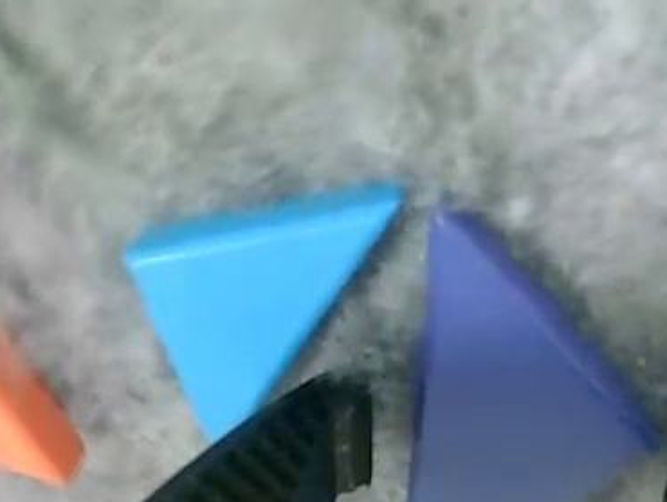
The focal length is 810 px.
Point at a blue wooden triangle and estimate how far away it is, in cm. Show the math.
Pixel: (529, 421)
Edges: (421, 398), (649, 419)
Span in the image = √((649 − 421)² + (419 − 398)²) = 229 px
Physical span ≈ 3.2 cm
Distance = focal length × physical span / span in the image = 810 × 3.2 / 229 = 11.3 cm
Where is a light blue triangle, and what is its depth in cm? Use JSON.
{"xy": [240, 286], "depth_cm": 10.1}
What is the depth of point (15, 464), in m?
0.114
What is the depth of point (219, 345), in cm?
10.5
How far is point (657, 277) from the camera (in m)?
0.107
